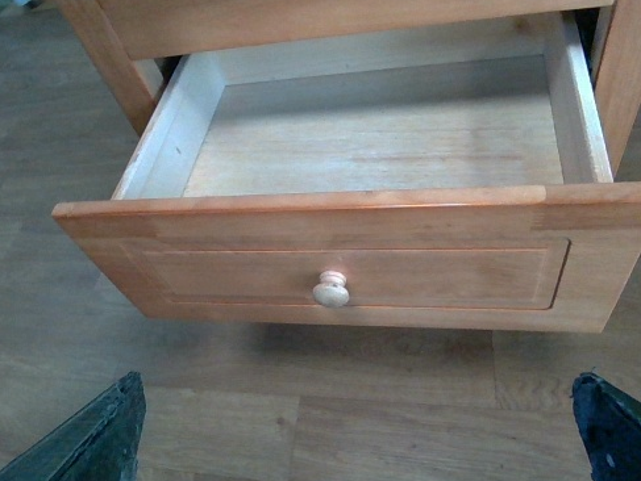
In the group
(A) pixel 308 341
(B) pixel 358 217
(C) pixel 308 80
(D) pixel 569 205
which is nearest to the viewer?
(D) pixel 569 205

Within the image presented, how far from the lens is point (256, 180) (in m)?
0.49

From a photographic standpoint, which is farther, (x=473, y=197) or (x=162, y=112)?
(x=162, y=112)

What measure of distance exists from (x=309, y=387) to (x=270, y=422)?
6.8 centimetres

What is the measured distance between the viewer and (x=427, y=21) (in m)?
0.39

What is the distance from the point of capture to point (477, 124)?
0.48m

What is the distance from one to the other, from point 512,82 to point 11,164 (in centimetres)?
107.2

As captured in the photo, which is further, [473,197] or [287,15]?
[287,15]

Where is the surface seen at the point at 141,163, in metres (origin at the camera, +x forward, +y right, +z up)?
(0.429, -0.147, 0.063)

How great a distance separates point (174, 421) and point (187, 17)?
506 mm

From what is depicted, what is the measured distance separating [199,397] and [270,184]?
0.36 meters

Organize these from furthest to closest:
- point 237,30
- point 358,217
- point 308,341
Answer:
point 308,341
point 237,30
point 358,217

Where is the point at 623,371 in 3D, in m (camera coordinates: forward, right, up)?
(0.608, 0.353, -0.153)

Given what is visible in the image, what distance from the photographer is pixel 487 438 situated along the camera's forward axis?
0.59m

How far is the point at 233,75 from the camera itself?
0.58m

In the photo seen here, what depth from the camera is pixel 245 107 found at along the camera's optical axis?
0.56 metres

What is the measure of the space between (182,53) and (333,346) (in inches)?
16.58

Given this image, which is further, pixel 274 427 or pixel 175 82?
pixel 274 427

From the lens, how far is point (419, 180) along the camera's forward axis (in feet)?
1.48

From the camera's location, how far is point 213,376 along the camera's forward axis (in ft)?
2.34

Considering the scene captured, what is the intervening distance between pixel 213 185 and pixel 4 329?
1.946ft

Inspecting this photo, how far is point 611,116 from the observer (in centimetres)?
43.1

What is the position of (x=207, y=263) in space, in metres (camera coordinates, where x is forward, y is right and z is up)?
(0.370, -0.080, -0.017)
